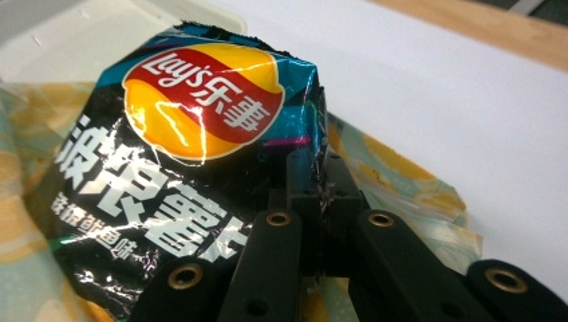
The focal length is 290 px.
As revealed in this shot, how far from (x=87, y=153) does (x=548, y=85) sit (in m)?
0.28

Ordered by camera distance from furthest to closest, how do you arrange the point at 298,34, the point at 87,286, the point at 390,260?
the point at 298,34 → the point at 87,286 → the point at 390,260

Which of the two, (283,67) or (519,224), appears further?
(519,224)

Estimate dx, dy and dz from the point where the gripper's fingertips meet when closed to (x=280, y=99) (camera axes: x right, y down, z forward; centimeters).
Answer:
(-1.0, -2.7, -1.5)

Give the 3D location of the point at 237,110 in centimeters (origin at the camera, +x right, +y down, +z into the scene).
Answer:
(-1.5, -1.6, 9.4)

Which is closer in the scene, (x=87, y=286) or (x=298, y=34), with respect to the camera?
(x=87, y=286)

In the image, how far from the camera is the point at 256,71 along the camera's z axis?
96 millimetres

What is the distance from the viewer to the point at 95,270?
91 mm

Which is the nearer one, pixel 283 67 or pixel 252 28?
pixel 283 67

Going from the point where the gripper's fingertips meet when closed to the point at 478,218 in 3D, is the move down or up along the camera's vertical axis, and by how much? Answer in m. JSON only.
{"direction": "down", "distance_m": 0.027}

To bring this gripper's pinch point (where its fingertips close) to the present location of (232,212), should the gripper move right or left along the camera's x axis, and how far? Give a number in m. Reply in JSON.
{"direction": "left", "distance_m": 0.025}

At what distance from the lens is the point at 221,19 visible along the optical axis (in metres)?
0.26

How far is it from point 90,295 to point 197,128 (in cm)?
6.3

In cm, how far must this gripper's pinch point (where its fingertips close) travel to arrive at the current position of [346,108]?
13.1

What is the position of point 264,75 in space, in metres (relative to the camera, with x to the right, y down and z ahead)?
(-0.006, -0.028, 0.096)

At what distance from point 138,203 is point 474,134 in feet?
0.68

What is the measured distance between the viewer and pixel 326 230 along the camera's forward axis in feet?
0.26

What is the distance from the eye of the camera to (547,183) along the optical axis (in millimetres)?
173

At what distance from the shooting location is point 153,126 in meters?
0.09

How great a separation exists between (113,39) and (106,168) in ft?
1.01

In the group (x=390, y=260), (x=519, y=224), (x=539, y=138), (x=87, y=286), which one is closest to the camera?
(x=390, y=260)

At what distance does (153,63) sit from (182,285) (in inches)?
2.84

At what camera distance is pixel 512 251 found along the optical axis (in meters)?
0.16

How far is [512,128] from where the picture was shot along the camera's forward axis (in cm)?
19.6

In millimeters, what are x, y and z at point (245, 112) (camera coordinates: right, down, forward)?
(-12, -16, 95)

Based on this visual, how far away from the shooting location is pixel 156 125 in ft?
0.30

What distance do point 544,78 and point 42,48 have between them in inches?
19.68
